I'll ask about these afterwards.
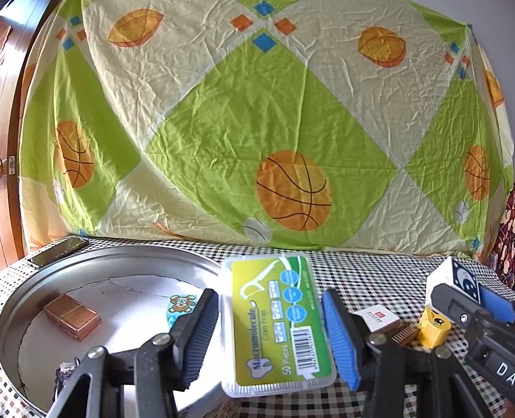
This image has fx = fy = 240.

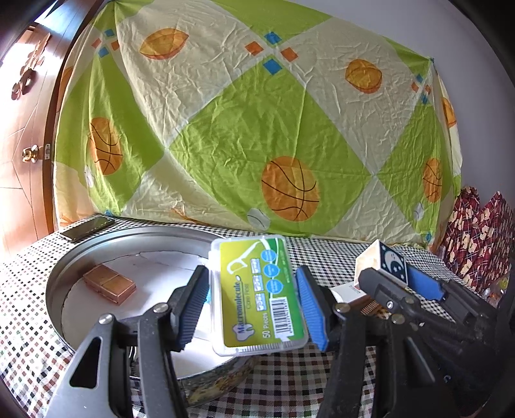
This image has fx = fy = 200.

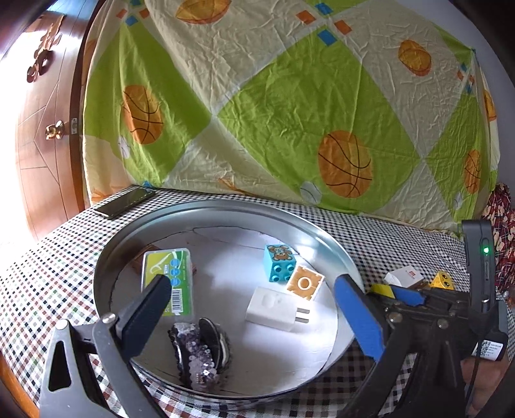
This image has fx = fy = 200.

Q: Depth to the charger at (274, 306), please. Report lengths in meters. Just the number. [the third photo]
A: 0.177
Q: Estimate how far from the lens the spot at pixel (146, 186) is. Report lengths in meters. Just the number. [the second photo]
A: 0.452
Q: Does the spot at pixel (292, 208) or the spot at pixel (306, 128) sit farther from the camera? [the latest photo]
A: spot at pixel (292, 208)
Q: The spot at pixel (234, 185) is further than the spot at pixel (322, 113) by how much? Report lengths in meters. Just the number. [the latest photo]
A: 0.121
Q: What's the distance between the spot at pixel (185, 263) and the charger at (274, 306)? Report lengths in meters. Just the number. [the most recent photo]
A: 0.095
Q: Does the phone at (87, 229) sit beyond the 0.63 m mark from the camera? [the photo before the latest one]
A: Nope
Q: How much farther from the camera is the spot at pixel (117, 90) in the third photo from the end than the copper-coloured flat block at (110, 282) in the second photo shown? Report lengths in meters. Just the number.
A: 0.188
